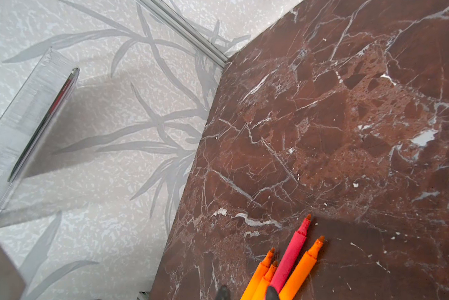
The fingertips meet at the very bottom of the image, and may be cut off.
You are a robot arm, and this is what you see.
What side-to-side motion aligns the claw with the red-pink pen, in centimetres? right by 7.0 centimetres
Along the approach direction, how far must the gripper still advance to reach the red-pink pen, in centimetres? 15.0 centimetres
